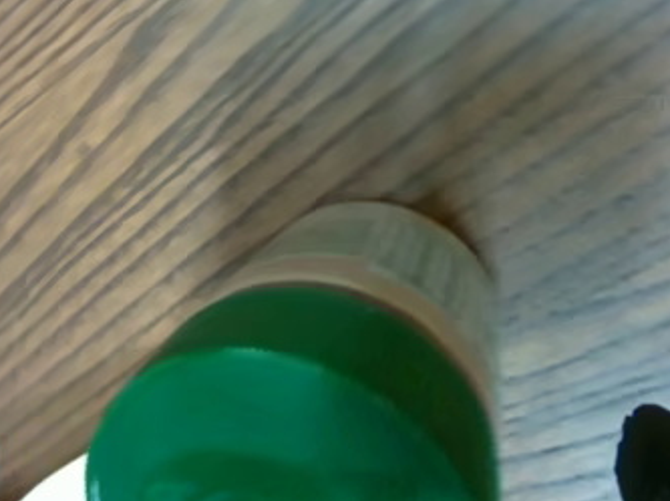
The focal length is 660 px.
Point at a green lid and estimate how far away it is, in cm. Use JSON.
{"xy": [296, 443], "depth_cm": 8.7}
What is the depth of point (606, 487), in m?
0.17
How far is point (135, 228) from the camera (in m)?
0.19
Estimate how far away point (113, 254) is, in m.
0.20
